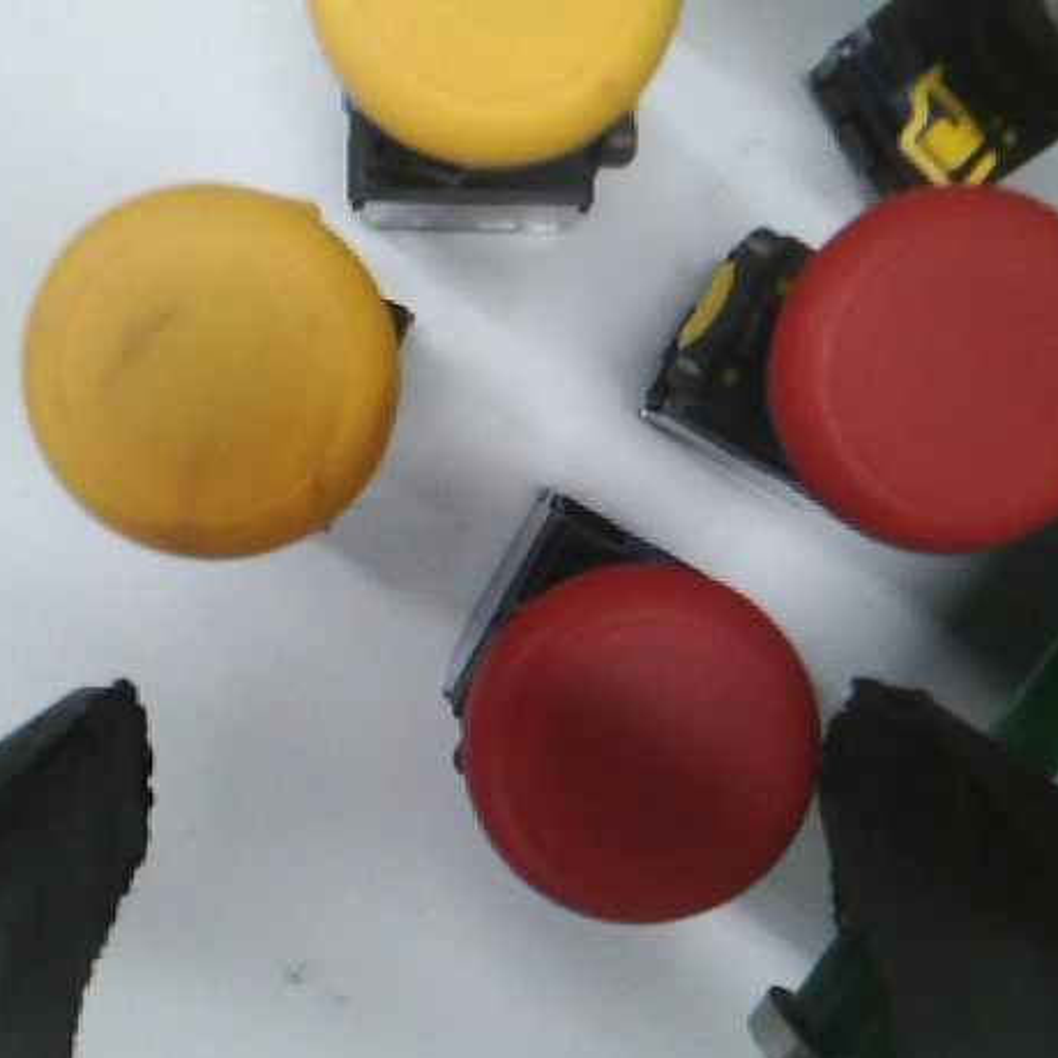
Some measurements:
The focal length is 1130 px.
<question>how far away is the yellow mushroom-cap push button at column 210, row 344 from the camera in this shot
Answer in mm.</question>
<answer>114 mm.</answer>
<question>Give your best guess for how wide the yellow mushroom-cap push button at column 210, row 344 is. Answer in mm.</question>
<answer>37 mm.</answer>
